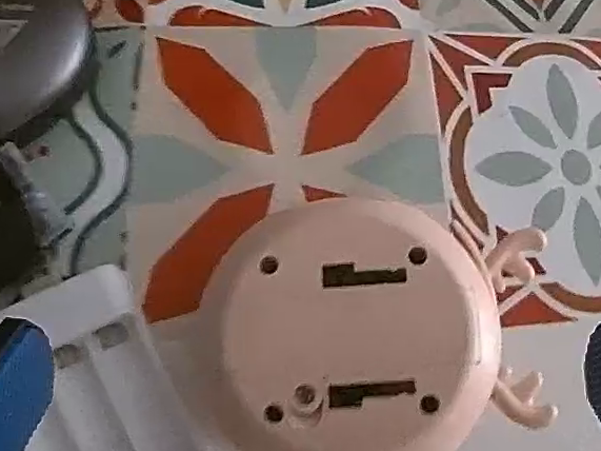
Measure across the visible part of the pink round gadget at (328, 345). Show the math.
Physical span ≈ 6.3 cm
Edge pixels: (219, 353), (500, 335)
Span in the image = sqrt((500 - 219)^2 + (353 - 335)^2) = 282 px
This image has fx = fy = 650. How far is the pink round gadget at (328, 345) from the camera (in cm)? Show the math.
Depth = focal length * physical span / span in the image = 650 * 6.3 / 282 = 14.5 cm
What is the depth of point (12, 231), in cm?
15.4
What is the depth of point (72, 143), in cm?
18.8
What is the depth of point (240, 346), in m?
0.14
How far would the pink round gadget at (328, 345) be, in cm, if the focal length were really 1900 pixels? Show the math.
Depth = focal length * physical span / span in the image = 1900 * 6.3 / 282 = 42.4 cm
